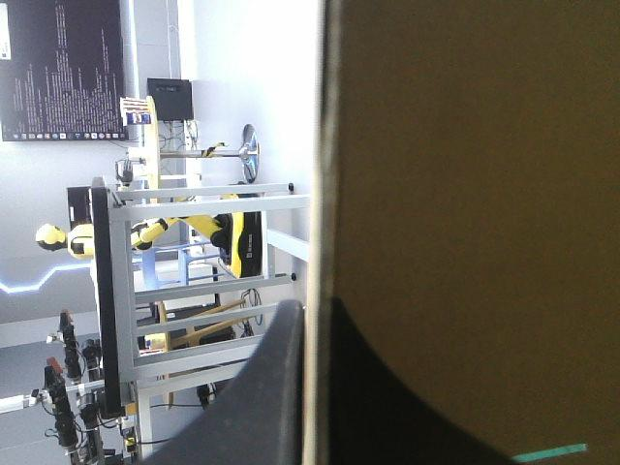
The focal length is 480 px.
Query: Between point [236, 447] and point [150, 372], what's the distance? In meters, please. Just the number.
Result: 2.10
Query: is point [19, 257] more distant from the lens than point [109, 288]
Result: Yep
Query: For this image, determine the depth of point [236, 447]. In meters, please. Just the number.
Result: 0.06
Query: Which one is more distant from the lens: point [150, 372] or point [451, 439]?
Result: point [150, 372]
